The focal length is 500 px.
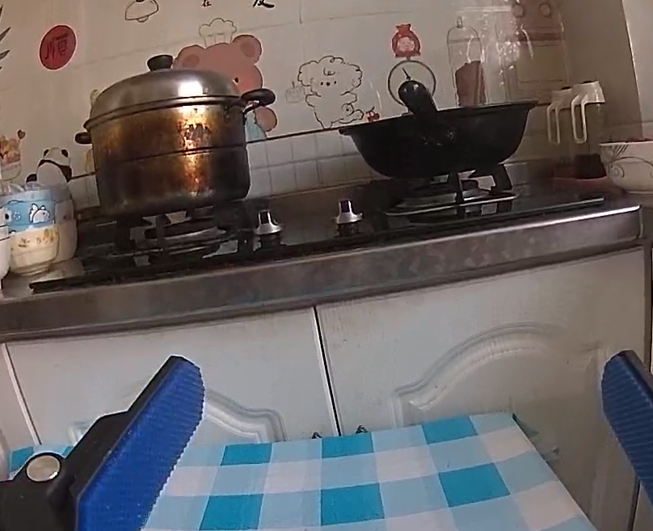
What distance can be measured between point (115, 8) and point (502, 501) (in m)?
1.151

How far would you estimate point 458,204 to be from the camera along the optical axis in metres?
0.681

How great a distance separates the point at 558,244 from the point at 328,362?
285 mm

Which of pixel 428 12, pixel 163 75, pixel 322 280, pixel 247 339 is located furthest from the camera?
pixel 428 12

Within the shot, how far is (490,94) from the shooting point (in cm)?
99.8

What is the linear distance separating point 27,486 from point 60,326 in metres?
0.509

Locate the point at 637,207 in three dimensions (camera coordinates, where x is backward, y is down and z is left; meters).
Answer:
(-0.494, -0.063, -0.358)

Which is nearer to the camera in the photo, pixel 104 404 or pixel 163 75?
pixel 104 404

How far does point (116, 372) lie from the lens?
0.548m

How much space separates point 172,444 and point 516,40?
1118 millimetres

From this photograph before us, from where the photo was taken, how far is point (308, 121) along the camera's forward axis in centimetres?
100.7

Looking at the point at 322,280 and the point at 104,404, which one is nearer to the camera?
the point at 322,280

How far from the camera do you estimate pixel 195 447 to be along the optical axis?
55.5 centimetres

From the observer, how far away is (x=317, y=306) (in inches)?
21.10

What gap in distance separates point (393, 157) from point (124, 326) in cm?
44.4

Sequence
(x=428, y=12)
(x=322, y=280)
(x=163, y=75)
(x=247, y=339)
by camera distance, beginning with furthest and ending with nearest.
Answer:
(x=428, y=12) → (x=163, y=75) → (x=247, y=339) → (x=322, y=280)

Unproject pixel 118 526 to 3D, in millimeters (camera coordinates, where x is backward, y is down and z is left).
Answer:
(-80, 50, 41)

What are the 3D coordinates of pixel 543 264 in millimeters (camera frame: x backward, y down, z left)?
(-527, 2, -245)

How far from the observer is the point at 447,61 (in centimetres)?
98.3

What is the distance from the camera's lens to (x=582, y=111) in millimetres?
786

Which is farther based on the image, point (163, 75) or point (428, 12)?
point (428, 12)

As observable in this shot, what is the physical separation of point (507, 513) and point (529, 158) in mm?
804

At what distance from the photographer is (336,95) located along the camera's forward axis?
997 millimetres
